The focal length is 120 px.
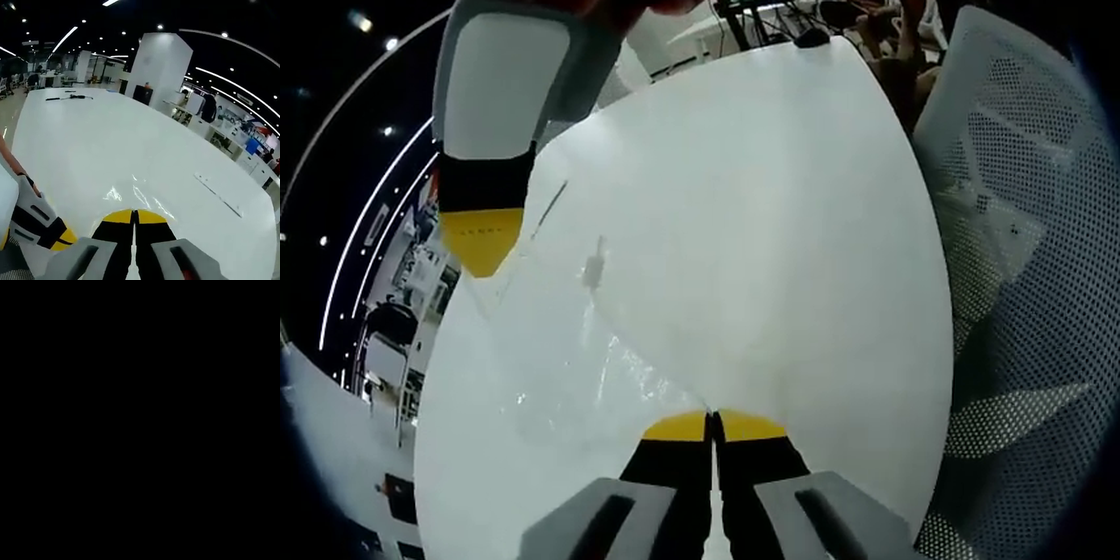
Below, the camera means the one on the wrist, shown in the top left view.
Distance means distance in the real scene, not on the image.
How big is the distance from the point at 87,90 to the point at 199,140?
1.28 m

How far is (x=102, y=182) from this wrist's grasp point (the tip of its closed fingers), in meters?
0.20

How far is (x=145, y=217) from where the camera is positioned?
0.264 ft

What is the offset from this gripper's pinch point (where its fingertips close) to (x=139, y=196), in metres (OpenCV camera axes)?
(-0.007, 0.081, 0.168)

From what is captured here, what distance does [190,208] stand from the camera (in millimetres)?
296

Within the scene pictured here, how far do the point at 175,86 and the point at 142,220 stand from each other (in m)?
3.17

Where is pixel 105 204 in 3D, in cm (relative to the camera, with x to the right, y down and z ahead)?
(-7.8, 14.4, 24.3)

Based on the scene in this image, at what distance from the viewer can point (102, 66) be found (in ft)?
17.13

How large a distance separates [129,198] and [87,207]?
10.8 centimetres

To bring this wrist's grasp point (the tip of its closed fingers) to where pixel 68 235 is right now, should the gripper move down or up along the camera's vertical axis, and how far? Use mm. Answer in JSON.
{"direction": "down", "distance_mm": 56}

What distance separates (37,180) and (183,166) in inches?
20.22

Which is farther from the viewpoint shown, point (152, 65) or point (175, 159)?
point (152, 65)

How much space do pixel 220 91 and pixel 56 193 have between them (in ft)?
21.58

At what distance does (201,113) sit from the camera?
2288mm

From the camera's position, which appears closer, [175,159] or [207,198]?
[207,198]

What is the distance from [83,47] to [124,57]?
2147mm

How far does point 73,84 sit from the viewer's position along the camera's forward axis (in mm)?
4430

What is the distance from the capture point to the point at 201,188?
389 mm

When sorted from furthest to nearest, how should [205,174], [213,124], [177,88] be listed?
1. [177,88]
2. [213,124]
3. [205,174]

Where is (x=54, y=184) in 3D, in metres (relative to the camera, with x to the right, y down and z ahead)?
(-0.206, 0.105, 0.231)

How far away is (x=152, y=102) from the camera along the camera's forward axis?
101.14 inches

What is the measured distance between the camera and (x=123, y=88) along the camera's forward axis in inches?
120.95

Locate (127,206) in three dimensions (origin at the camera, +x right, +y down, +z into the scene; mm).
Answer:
(-27, 155, 257)

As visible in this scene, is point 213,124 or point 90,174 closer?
point 90,174

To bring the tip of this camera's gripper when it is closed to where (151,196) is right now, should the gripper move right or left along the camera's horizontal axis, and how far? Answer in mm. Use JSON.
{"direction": "right", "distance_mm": 26}

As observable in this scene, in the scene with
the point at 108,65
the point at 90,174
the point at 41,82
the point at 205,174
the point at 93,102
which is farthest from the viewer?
the point at 108,65

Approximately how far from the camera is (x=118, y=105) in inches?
38.48
